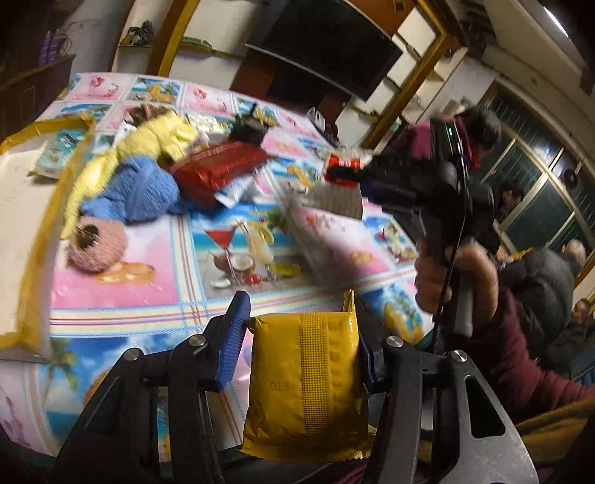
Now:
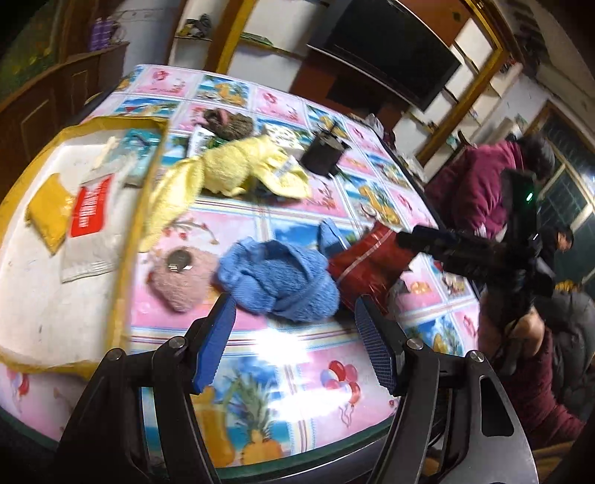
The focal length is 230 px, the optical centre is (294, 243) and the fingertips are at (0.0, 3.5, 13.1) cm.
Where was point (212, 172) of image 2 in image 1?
[124, 154]
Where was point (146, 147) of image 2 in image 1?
[73, 144]
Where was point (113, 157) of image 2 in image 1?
[45, 157]
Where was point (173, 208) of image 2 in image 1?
[87, 192]
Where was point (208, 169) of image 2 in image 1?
[120, 152]
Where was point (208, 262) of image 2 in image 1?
[114, 232]
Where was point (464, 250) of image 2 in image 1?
[385, 176]
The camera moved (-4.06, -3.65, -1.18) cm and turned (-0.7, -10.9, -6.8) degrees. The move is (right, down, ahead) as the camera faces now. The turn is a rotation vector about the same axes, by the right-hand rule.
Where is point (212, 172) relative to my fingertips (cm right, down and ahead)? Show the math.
In image 1: (124, 154)
Lens distortion: too large to triangulate
Estimated depth ~ 21.8 cm
Right of the camera ~ -8.4 cm
Down from the camera ~ -7.3 cm
Offset = (right, down, depth) - fingertips = (-8.4, -7.3, 21.8) - (0.0, 3.5, 13.1) = (-8.4, -10.8, 8.7) cm
Would closing now pinch that exact spot? no
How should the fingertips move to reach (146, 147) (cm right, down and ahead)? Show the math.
In image 1: (73, 144)
Lens distortion: too large to triangulate
Estimated depth ~ 20.7 cm
Right of the camera ~ -17.0 cm
Down from the camera ~ -11.0 cm
Offset = (right, down, depth) - fingertips = (-17.0, -11.0, 20.7) - (0.0, 3.5, 13.1) = (-17.0, -14.5, 7.6) cm
Would closing now pinch that exact spot? no
